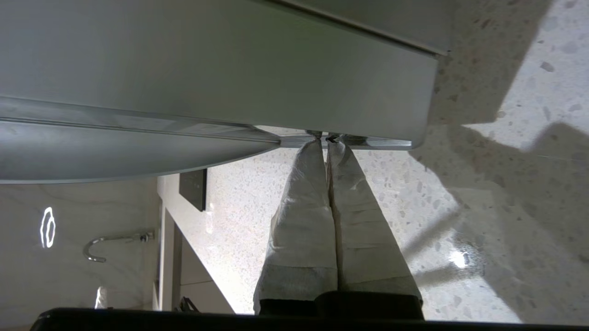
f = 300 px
Measured from the camera, the closer of the spot at pixel (566, 251) and the spot at pixel (251, 189) is the spot at pixel (566, 251).
Between the spot at pixel (105, 219) and the spot at pixel (434, 151), the more distant from the lens is the spot at pixel (105, 219).
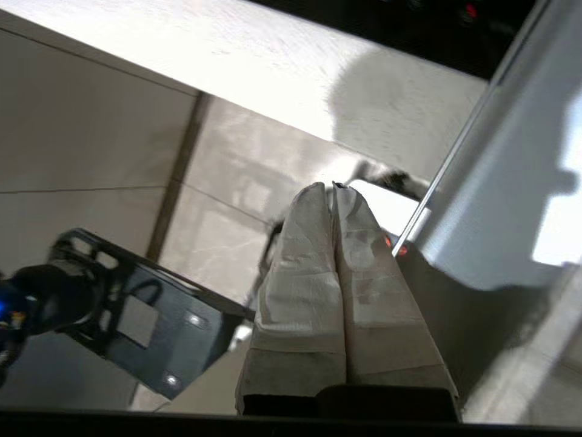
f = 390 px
Measured from the camera, the closer of the spot at pixel (108, 42) and the spot at pixel (282, 50) is the spot at pixel (282, 50).
Between the spot at pixel (183, 254) and the spot at pixel (405, 132), the more distant from the lens is the spot at pixel (183, 254).
